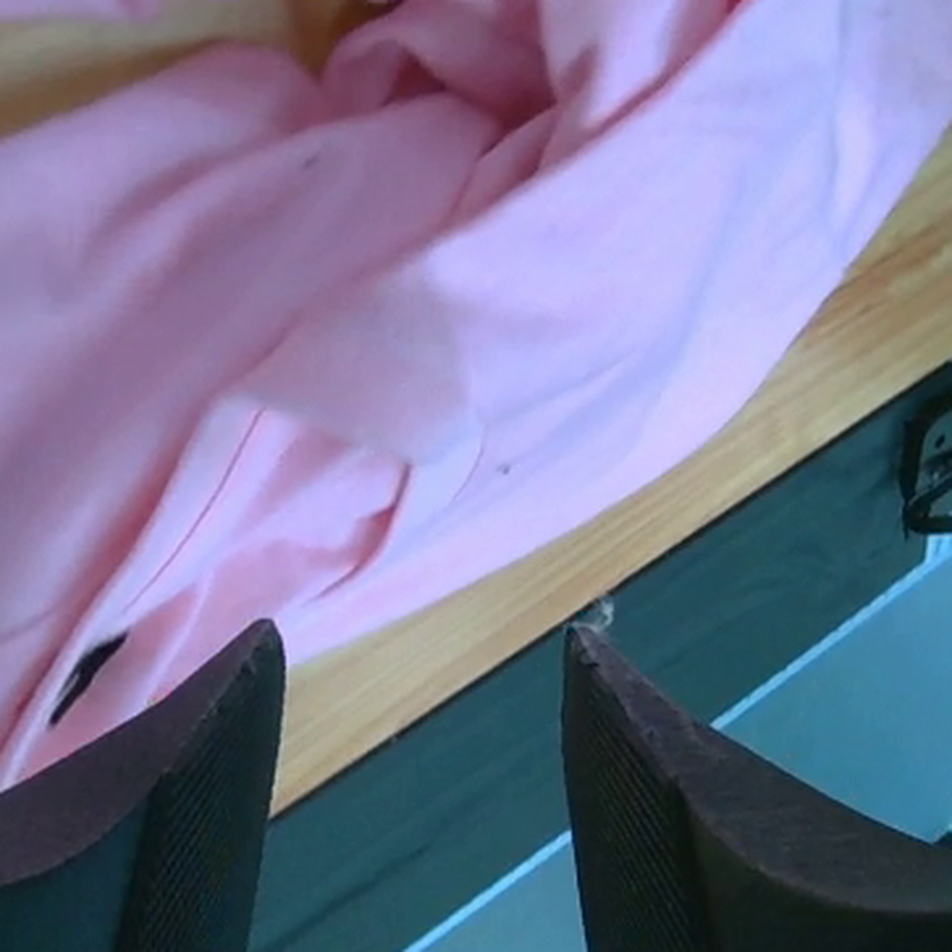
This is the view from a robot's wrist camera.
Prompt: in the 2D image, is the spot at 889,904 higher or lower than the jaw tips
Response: The spot at 889,904 is lower in the 2D image.

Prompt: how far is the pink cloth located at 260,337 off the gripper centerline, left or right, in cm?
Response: That's 2.9 cm left.

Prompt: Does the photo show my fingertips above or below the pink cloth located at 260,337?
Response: The fingertips appear below the pink cloth located at 260,337 in the photo.

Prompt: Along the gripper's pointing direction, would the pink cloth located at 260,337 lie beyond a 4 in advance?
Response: Nope

